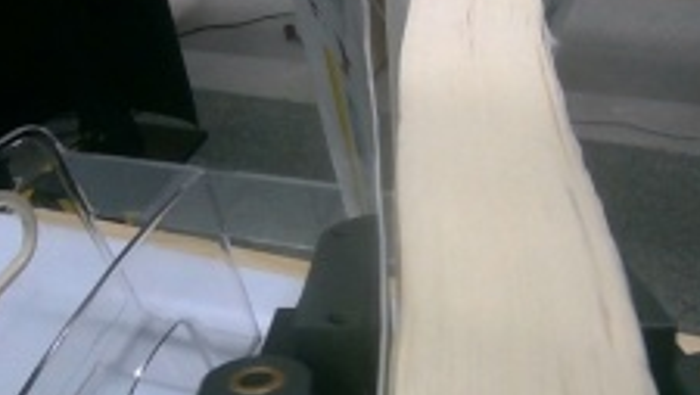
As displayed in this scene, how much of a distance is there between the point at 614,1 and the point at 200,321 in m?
2.030

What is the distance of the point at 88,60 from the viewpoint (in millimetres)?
1436

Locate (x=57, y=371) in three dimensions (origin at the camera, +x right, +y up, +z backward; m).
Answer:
(-0.100, -0.060, -0.237)

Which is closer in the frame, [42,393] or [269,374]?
[269,374]

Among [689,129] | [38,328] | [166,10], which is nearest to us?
[38,328]

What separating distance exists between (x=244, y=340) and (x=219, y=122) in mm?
1485

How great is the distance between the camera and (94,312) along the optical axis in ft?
0.829

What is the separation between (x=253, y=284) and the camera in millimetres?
412

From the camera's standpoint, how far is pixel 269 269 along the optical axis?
0.422 meters

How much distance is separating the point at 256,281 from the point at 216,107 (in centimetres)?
151.2

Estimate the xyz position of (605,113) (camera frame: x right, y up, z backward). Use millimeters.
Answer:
(630, 207, -1641)

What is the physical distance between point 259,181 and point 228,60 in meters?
1.841

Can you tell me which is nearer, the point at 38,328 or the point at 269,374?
the point at 269,374

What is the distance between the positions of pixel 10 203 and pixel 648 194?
133.9 centimetres

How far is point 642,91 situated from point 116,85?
1.255 meters

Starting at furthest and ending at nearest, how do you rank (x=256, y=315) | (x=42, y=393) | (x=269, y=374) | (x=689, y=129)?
(x=689, y=129)
(x=256, y=315)
(x=42, y=393)
(x=269, y=374)

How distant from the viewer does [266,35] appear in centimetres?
215.4

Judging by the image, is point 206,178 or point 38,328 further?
point 38,328

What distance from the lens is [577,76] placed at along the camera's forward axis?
1778 millimetres

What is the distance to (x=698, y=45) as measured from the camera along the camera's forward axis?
1.827 m

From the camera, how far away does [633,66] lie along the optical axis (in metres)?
1.780

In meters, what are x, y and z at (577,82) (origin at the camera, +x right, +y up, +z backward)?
(0.599, 0.303, -1.761)

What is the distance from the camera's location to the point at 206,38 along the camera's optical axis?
2184 millimetres
